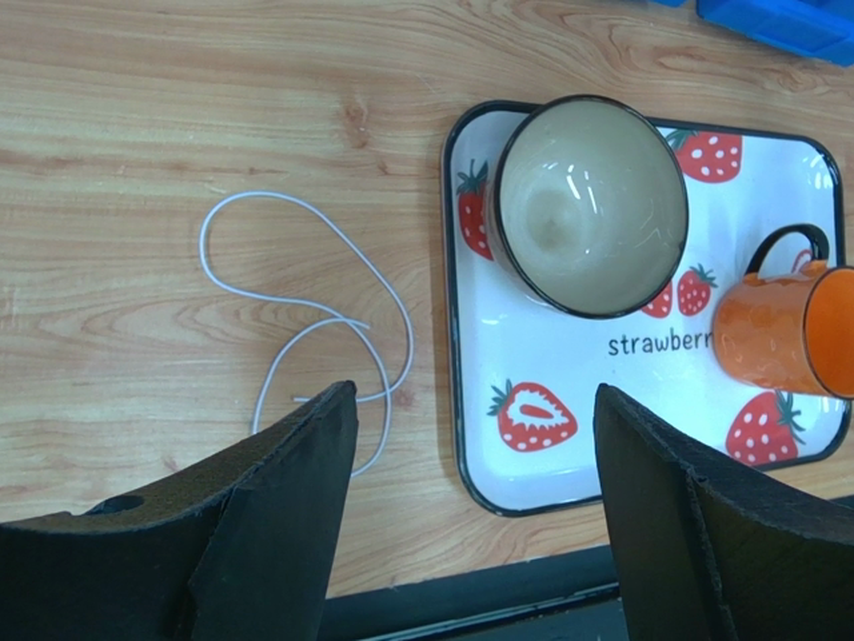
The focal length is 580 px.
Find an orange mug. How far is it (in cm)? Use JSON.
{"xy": [802, 323], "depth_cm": 36.5}
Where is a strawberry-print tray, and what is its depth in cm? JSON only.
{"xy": [534, 354], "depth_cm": 38.9}
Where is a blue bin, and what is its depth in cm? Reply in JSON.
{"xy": [838, 32], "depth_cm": 43.1}
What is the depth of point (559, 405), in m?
0.395
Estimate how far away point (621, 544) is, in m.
0.118
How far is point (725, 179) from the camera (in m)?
0.452
